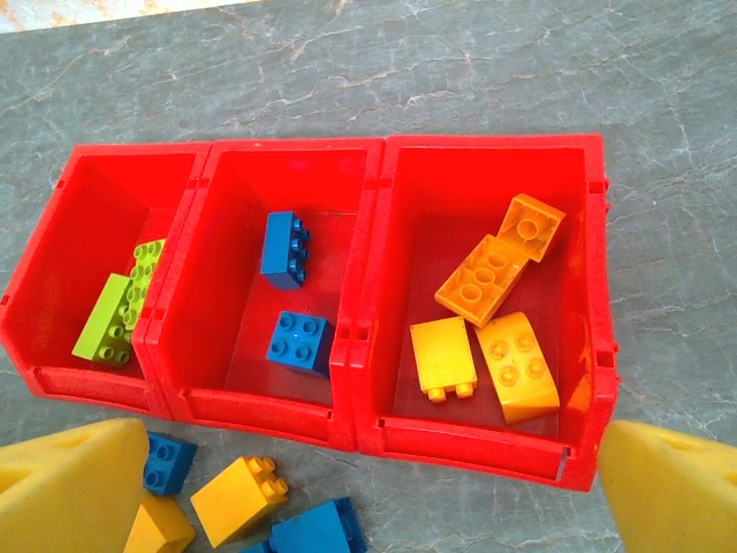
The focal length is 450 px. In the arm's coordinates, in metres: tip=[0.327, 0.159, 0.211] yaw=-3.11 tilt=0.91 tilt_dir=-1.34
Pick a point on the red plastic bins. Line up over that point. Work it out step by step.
Red plastic bins: pixel (461, 442)
Going straight down, the gripper lands at: (450, 464)
Error right in the picture ≈ 0.006 m
Error up in the picture ≈ 0.009 m
Picture right, in the arm's axes = (cos(yaw), sin(yaw)) = (cos(-3.11), sin(-3.11)) = (-1.000, -0.032)
Picture up, in the arm's axes = (-sin(yaw), cos(yaw)) = (0.032, -1.000)
Move = error right × picture right + error up × picture up = 0.006 × (-1.000, -0.032) + 0.009 × (0.032, -1.000) = (-0.006, -0.009) m
Target = tip + move = (0.327, 0.159) + (-0.006, -0.009) = (0.321, 0.150) m
Length of the move = √((-0.006)² + (-0.009)²) = 0.011 m
Already lined up (within 0.02 m)? 0.011 < 0.02, so yes
